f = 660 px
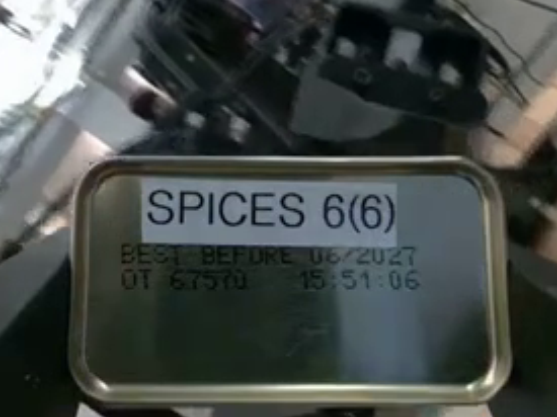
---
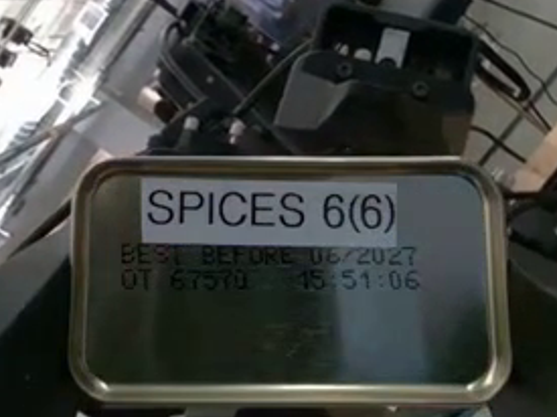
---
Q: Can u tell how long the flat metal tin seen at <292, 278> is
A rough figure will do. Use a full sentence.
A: The true length of the flat metal tin seen at <292, 278>, not its pixel size, is 6 cm.
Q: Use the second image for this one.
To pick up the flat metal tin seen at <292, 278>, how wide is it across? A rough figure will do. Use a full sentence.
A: The flat metal tin seen at <292, 278> is approximately 3 cm in width.
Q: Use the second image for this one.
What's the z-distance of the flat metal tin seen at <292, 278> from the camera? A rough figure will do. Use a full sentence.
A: The camera sees the flat metal tin seen at <292, 278> at a depth of 9 cm.
